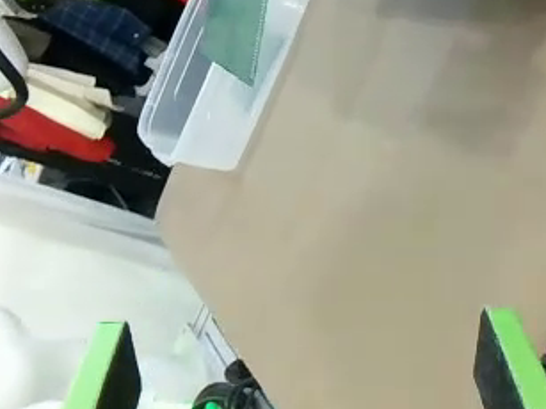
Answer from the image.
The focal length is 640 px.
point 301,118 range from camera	786mm.
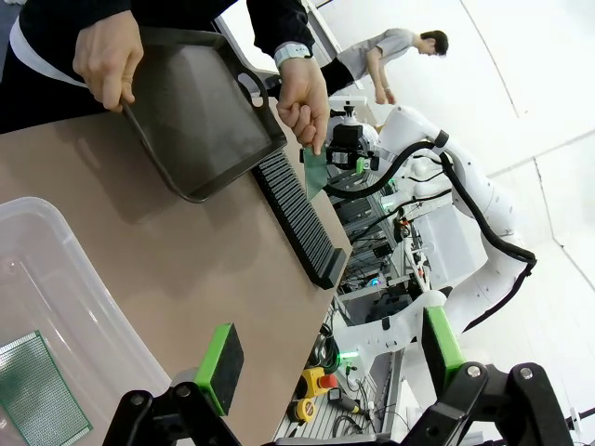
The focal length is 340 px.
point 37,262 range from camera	271mm.
